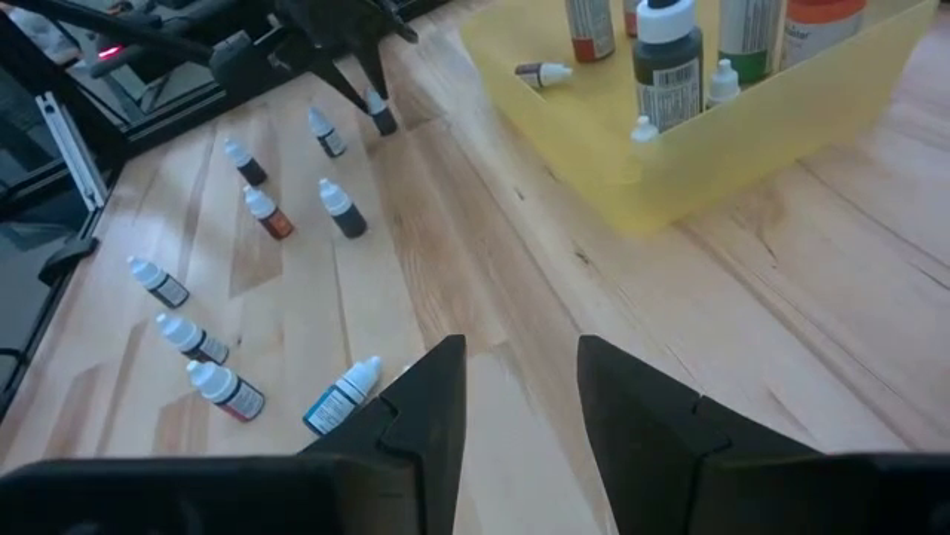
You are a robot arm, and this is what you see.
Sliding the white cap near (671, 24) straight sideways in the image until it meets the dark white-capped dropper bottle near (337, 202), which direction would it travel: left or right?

left

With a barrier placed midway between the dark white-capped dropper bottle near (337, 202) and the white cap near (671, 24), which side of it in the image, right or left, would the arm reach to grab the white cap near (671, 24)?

right

